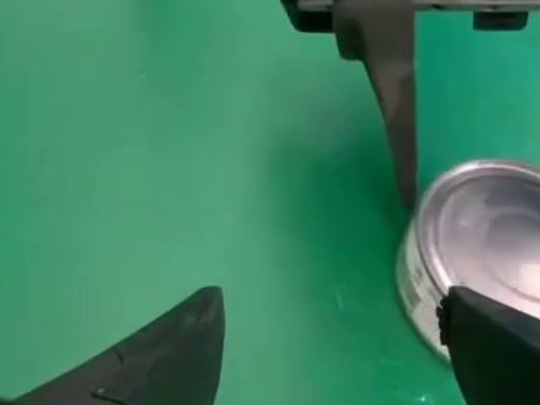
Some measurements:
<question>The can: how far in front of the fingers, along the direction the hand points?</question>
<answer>About 5.4 centimetres</answer>
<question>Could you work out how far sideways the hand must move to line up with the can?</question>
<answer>7.4 centimetres to the right</answer>
